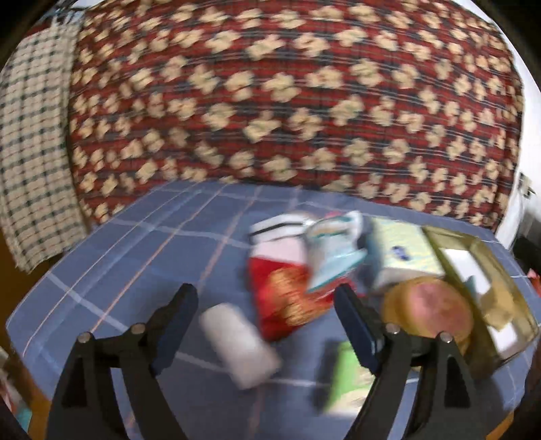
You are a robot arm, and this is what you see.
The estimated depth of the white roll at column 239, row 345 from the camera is 14.5 centimetres.
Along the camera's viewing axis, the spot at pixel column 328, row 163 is 47.4 centimetres out.
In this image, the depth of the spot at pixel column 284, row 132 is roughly 44.3 centimetres.
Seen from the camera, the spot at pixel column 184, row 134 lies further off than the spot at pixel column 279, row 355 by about 31.7 centimetres.
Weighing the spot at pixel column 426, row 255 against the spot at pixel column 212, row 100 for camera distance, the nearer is the spot at pixel column 426, row 255.
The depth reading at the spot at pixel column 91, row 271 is 21.8 centimetres.
